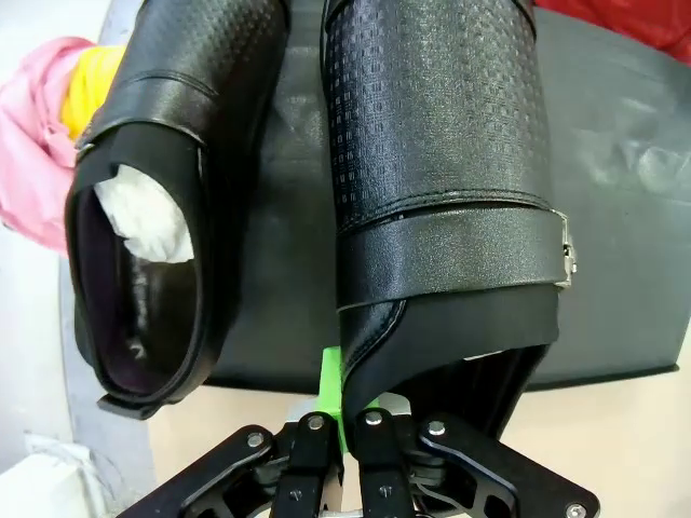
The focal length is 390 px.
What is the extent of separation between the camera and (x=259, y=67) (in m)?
0.157

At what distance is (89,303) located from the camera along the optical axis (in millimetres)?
148

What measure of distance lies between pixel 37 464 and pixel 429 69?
1838mm

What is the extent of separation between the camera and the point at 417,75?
0.108m

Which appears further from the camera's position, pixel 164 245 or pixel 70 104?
pixel 70 104

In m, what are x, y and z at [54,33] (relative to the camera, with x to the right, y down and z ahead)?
(-1.355, -1.072, 1.196)

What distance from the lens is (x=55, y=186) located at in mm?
480

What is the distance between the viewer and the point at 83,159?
12.6 centimetres

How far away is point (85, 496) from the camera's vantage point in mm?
1153

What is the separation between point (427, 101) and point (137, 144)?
9.4 cm

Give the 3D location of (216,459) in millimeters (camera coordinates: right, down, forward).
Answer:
(-35, 51, 91)

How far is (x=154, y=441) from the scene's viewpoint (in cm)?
30.4

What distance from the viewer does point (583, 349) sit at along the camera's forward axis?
0.245 metres

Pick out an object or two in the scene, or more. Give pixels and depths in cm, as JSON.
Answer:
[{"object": "stand", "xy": [615, 271], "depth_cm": 23.1}, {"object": "held shoe", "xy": [437, 162], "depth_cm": 10.6}]

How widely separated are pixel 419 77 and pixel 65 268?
154.2 cm

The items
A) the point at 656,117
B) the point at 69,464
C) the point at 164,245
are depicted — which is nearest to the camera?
the point at 164,245

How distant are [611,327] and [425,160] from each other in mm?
232
